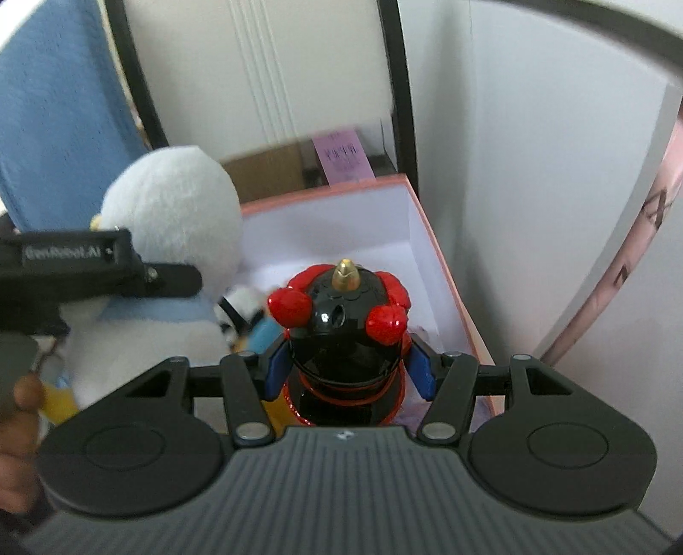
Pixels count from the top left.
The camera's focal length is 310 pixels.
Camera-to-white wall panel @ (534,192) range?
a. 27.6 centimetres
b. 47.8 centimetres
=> a
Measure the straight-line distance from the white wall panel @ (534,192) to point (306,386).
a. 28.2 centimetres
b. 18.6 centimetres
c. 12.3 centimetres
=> a
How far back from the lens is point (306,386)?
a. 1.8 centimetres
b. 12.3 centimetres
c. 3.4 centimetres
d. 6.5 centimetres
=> b
